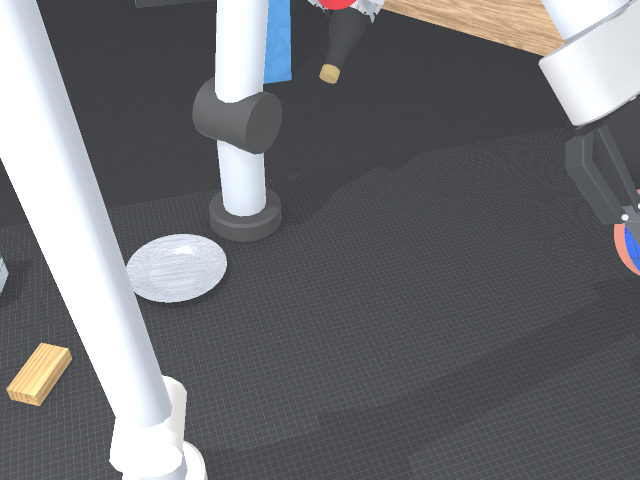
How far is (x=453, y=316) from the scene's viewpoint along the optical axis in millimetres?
861

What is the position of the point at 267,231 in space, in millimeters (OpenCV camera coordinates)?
(-80, -13, 971)

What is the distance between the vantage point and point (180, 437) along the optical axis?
0.574 metres

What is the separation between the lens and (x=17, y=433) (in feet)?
2.353

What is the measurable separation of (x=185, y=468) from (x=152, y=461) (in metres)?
0.077

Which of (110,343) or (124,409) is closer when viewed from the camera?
(110,343)

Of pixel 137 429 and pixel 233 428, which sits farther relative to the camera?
pixel 233 428

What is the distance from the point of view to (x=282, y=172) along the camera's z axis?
2199 millimetres

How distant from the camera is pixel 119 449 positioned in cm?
55.3

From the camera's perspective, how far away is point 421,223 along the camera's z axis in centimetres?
101.2

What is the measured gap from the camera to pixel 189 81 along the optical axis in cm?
270.2

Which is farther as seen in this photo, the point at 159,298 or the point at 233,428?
the point at 159,298

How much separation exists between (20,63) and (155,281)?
0.586 metres

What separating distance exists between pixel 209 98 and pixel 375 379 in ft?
1.407

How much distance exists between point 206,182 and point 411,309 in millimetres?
1405

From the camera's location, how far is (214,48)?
2955 mm

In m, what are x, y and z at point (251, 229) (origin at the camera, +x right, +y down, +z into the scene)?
(-0.102, -0.016, 0.953)

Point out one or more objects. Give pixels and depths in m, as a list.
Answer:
- plate (176, 268): 0.920 m
